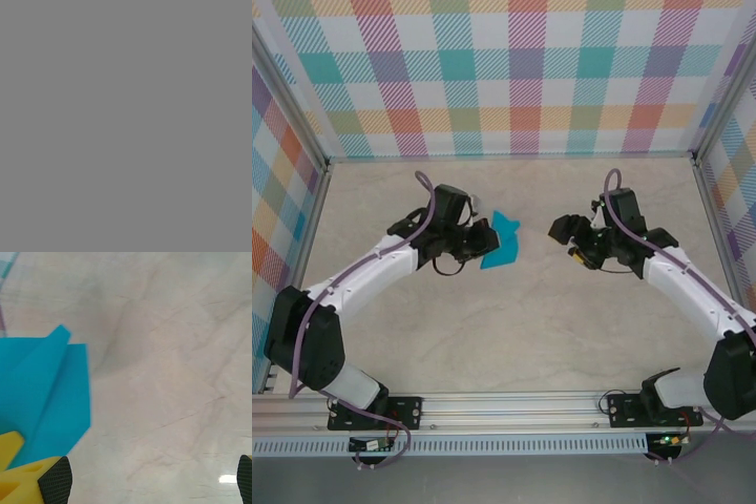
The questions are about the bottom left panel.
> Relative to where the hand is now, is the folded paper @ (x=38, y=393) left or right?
I'd say left.
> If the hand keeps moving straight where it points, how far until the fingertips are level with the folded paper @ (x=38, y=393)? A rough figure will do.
Approximately 13 cm.
